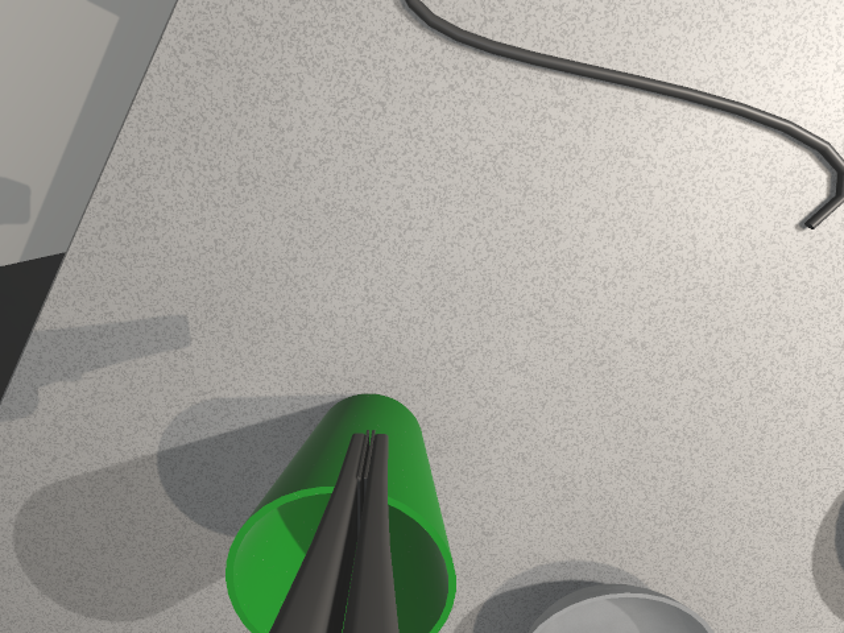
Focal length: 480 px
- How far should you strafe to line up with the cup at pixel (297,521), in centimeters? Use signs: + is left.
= 5.0
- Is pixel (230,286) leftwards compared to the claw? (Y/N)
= Y
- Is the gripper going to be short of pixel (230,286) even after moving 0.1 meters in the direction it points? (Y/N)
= Y
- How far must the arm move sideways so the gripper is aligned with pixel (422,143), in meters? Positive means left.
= -0.013
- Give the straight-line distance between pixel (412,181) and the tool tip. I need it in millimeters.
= 166
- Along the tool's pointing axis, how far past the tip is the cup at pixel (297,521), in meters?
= 0.101
